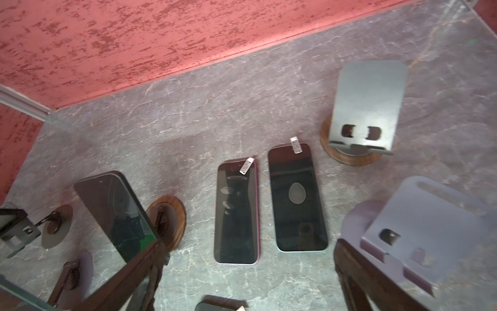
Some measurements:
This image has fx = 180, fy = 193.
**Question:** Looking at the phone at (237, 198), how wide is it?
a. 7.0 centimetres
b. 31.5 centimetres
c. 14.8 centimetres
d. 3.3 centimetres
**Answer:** a.

